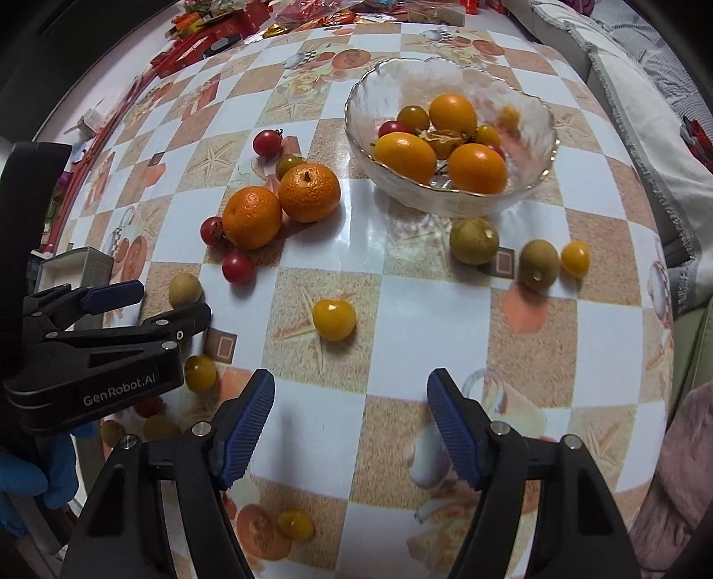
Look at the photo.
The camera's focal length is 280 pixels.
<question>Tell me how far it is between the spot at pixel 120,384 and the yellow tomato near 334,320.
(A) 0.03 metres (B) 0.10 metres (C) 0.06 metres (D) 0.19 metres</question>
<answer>B</answer>
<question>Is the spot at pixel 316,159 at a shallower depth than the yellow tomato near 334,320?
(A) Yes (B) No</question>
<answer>B</answer>
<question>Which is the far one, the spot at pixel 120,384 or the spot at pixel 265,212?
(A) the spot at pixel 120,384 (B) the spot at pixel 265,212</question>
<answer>B</answer>
